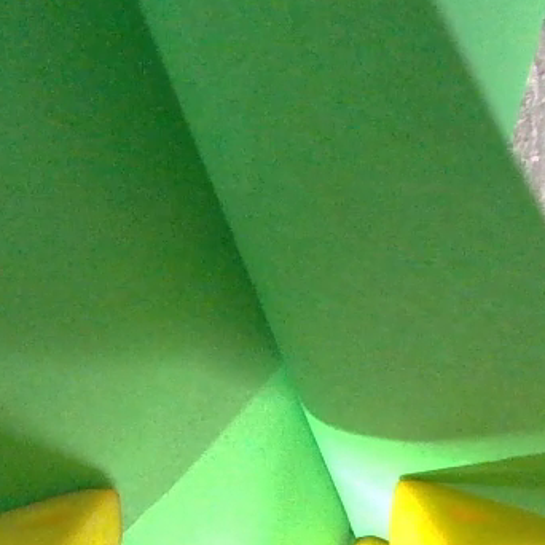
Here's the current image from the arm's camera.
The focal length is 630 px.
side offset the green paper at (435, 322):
Right 22 mm.
